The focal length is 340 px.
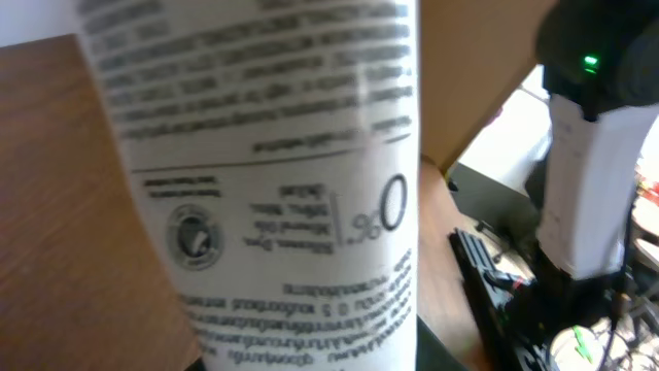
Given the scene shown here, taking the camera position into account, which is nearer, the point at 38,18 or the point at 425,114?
the point at 38,18

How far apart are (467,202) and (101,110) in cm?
289.2

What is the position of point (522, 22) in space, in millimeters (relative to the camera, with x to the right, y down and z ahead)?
(434, -370, 747)

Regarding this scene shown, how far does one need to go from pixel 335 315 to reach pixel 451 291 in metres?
0.481

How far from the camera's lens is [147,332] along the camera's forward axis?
0.846ft

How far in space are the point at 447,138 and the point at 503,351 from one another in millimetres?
607

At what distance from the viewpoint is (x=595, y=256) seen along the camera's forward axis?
1.069 feet

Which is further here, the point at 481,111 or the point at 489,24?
the point at 481,111

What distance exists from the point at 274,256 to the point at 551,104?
305 mm

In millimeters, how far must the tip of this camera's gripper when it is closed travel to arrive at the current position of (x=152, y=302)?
243

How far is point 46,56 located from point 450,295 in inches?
26.73

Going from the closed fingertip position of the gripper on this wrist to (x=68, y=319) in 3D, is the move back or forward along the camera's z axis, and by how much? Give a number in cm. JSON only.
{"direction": "forward", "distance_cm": 14.5}

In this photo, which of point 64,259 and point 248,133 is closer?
point 248,133

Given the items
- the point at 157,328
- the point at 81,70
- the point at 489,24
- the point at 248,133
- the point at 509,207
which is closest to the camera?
the point at 248,133

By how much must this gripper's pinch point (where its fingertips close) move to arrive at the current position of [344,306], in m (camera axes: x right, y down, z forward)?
(0.003, -0.014, -0.040)

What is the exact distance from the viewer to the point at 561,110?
269 millimetres

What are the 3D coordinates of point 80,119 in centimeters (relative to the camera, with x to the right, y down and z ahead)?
(-30.9, -8.3, 41.0)

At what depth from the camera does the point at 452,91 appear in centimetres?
83.6

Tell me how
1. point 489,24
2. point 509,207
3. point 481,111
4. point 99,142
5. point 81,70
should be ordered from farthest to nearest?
1. point 509,207
2. point 481,111
3. point 489,24
4. point 81,70
5. point 99,142

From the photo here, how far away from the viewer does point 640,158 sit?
0.266m

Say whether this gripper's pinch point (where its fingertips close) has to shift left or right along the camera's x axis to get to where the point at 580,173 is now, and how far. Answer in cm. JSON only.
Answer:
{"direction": "right", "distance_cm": 21.0}

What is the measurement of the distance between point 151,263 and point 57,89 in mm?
308

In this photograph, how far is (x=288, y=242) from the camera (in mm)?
53

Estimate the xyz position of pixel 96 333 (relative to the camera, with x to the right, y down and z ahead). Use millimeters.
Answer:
(-171, 108, 242)

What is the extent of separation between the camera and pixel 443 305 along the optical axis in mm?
450

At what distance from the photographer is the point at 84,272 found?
0.890 ft

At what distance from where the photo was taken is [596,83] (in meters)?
0.227
